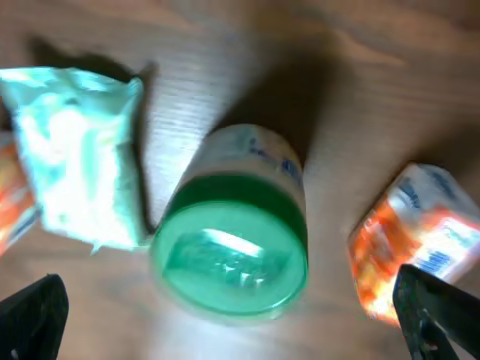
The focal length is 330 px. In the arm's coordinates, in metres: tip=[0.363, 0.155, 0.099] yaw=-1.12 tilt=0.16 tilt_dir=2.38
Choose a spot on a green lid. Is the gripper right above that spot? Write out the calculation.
Green lid: at (229, 251)
Going straight down, the gripper lands at: (238, 219)
Gap right in the picture ~ -0.003 m
Gap up in the picture ~ -0.014 m
Picture right, in the arm's axes = (cos(yaw), sin(yaw)) = (cos(-1.12), sin(-1.12)) = (0.436, -0.900)
Picture up, in the arm's axes = (-sin(yaw), cos(yaw)) = (0.900, 0.436)
Move = gap right * picture right + gap up * picture up = -0.003 * (0.436, -0.900) + (-0.014) * (0.900, 0.436) = (-0.014, -0.003) m
Goal = tip + move = (0.363, 0.155) + (-0.014, -0.003) = (0.349, 0.152) m
Length of the move = sqrt((-0.014)**2 + (-0.003)**2) = 0.014 m
Lined up (within 0.02 m)? 0.014 < 0.02, so yes
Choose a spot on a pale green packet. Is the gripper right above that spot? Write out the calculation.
Pale green packet: at (71, 105)
Going straight down, the gripper lands at: (238, 219)
Gap right in the picture ~ -0.101 m
Gap up in the picture ~ 0.027 m
Picture right, in the arm's axes = (cos(yaw), sin(yaw)) = (cos(-1.12), sin(-1.12)) = (0.436, -0.900)
Picture up, in the arm's axes = (-sin(yaw), cos(yaw)) = (0.900, 0.436)
Move = gap right * picture right + gap up * picture up = -0.101 * (0.436, -0.900) + 0.027 * (0.900, 0.436) = (-0.020, 0.103) m
Goal = tip + move = (0.363, 0.155) + (-0.020, 0.103) = (0.343, 0.258) m
Length of the move = sqrt((-0.020)**2 + 0.103**2) = 0.105 m
Lined up (within 0.02 m)? 0.105 >= 0.02, so no
